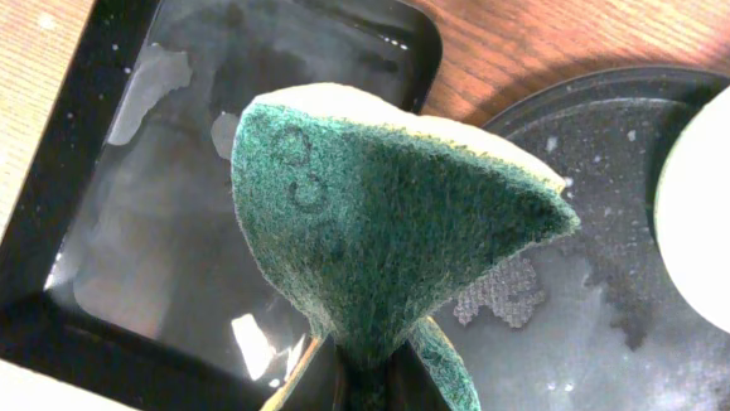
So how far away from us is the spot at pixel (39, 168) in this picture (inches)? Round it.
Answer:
9 inches
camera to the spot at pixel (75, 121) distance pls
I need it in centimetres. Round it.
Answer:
23 centimetres
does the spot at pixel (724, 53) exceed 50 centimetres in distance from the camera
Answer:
no
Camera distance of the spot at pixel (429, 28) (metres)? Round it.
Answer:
0.23 metres
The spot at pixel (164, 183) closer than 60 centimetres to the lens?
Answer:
yes
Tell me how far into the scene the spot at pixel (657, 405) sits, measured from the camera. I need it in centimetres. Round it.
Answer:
28 centimetres
